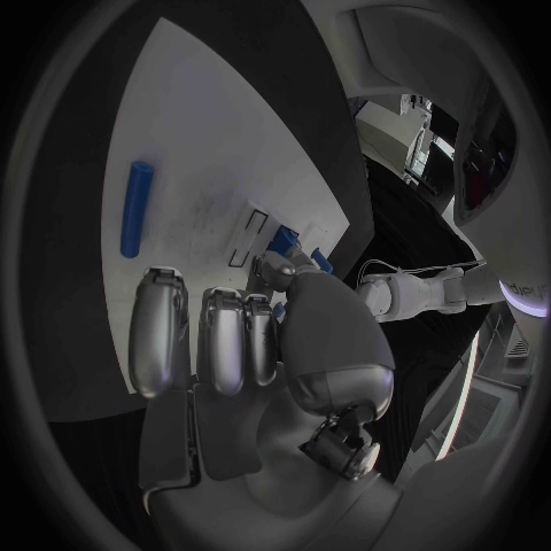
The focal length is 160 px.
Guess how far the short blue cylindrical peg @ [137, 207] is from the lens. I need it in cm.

That's 6.8 centimetres.

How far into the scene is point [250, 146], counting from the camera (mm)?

107 millimetres or so.

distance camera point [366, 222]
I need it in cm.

About 41.5 centimetres from the camera.

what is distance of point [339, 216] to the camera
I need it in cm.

I'd say 27.1 centimetres.

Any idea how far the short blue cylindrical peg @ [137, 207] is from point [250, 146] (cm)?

About 9.0 centimetres, straight-line.

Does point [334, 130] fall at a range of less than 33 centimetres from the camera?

Yes.

